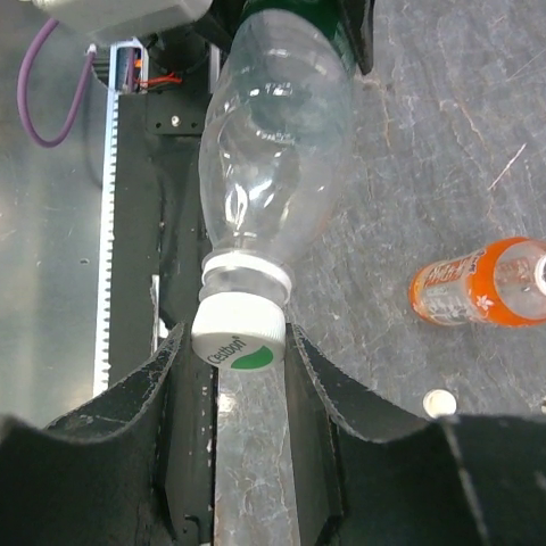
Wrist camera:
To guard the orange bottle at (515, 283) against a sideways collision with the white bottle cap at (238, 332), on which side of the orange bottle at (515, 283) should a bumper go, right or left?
left
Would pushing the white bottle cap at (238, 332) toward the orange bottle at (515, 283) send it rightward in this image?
yes
